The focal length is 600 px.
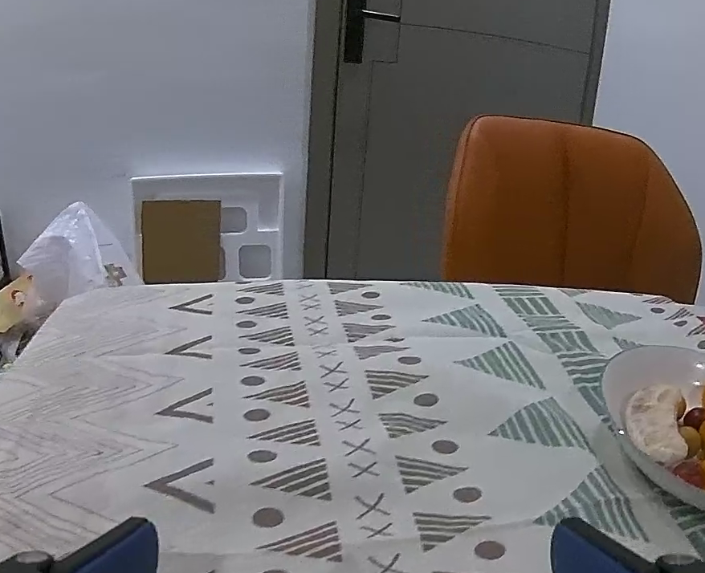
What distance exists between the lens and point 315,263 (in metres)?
1.887

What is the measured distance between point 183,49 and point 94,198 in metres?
0.530

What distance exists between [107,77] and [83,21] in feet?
0.650

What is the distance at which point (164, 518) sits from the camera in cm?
31.3

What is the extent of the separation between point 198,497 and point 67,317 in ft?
0.963

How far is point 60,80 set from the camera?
156.6 cm

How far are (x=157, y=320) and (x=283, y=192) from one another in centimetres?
128.2

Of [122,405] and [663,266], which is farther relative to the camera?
[663,266]

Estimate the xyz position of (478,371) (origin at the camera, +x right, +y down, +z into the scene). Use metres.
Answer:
(0.102, 0.068, 0.472)

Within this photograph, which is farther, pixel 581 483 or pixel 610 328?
pixel 610 328

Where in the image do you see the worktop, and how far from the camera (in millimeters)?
(284, 424), 400 millimeters

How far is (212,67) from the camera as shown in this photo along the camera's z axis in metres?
1.624

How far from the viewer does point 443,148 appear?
178.4 cm

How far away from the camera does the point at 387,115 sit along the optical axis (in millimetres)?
1730

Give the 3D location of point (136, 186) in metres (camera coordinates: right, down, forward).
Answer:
(-0.642, -0.314, 1.697)

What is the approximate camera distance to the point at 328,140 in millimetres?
1744

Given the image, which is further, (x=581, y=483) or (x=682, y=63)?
(x=682, y=63)

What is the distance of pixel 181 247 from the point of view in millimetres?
1758
